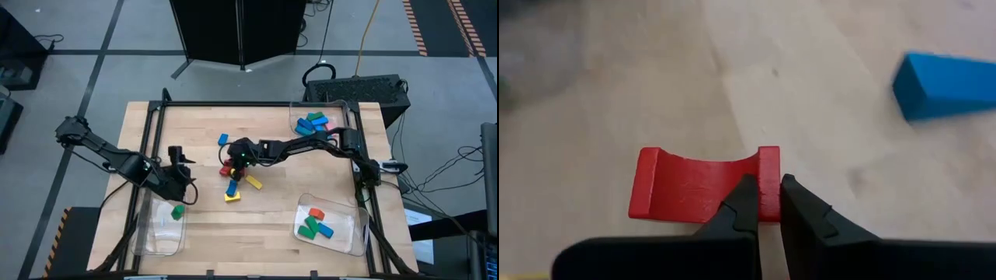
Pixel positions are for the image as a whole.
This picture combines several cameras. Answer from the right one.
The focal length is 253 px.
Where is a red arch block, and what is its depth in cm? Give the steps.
Position in the image: (702, 184)
Edges: (633, 186), (778, 184)
Size in the image = √((778 − 633)² + (186 − 184)²) = 145 px
Physical size ≈ 5.9 cm
Depth = focal length × physical size ÷ size in the image = 253 × 5.9 ÷ 145 = 10.3 cm
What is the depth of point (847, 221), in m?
0.067
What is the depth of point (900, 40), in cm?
16.7
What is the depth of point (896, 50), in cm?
16.4
